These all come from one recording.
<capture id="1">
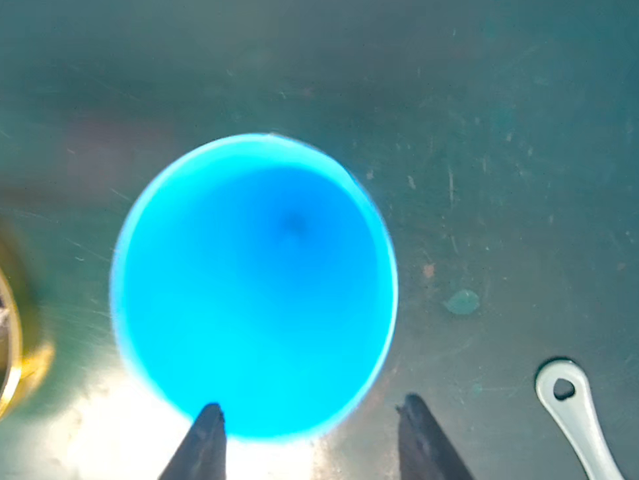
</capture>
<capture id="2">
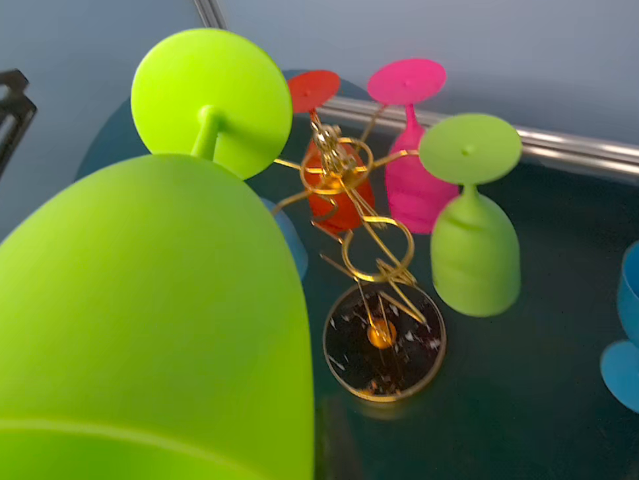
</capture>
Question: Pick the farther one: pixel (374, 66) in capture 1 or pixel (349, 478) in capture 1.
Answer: pixel (349, 478) in capture 1

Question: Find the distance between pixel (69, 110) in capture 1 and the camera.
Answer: 0.294 m

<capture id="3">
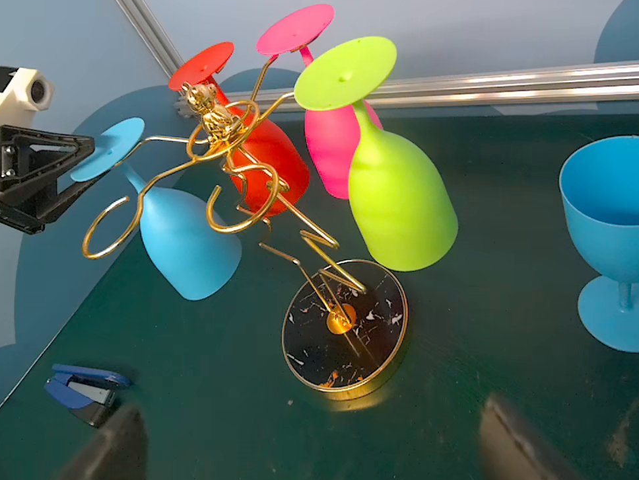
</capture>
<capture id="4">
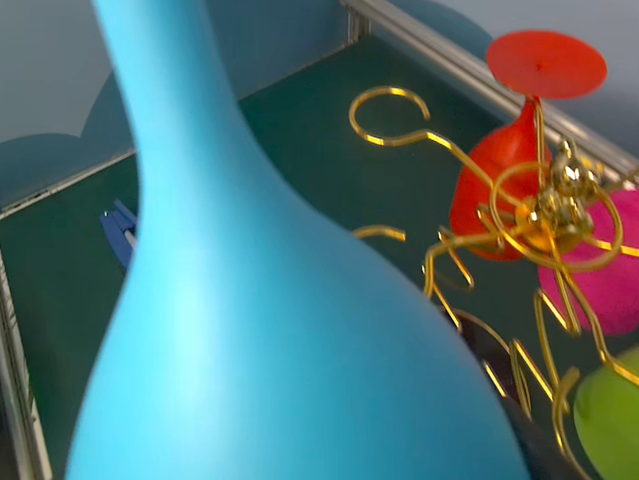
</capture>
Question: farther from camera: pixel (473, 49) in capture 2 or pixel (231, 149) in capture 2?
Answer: pixel (473, 49) in capture 2

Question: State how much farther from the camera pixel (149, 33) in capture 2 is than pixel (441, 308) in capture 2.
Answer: 0.199 m

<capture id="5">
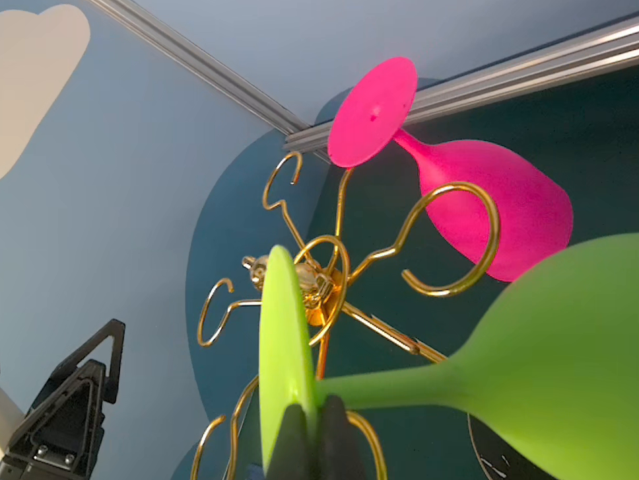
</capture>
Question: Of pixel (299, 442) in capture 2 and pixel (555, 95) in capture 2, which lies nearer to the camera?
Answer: pixel (299, 442) in capture 2

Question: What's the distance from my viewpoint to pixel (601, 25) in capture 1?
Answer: 0.264 m

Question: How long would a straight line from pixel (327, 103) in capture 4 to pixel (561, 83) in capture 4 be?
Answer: 0.482 m

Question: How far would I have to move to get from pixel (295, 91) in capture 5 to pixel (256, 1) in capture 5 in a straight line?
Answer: 0.223 m

